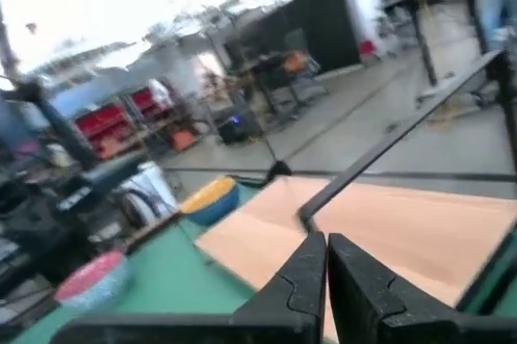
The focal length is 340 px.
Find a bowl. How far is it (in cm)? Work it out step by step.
Location: (211, 203)
Edge pixels: (190, 218), (236, 185)
Size in pixels = √((236 − 190)² + (218 − 185)²) = 57 px
Actual size ≈ 11.7 cm
Depth = focal length × actual size ÷ size in pixels = 340 × 11.7 ÷ 57 = 69.8 cm
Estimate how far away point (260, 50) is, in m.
4.15
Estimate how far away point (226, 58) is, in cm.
410.1
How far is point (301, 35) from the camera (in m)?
4.18
